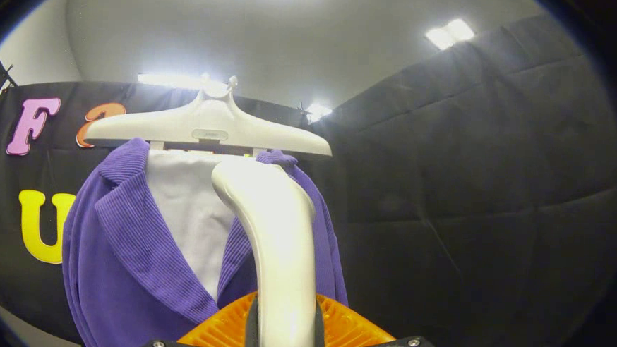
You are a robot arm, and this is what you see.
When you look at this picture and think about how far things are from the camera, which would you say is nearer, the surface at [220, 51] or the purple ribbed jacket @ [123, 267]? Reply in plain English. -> That's the purple ribbed jacket @ [123, 267].
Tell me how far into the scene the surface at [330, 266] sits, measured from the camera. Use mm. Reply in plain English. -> It's roughly 268 millimetres from the lens.
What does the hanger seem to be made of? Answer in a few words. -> White plastic
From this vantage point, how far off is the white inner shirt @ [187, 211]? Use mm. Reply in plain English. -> It's roughly 228 millimetres from the lens.
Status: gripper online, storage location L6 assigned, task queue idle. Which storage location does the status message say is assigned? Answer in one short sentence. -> The assigned storage location is L6.
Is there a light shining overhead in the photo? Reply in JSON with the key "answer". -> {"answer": "yes"}
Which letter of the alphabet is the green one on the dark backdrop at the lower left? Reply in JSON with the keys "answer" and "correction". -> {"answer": "U", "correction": "The letter at the lower left is yellow, not green."}
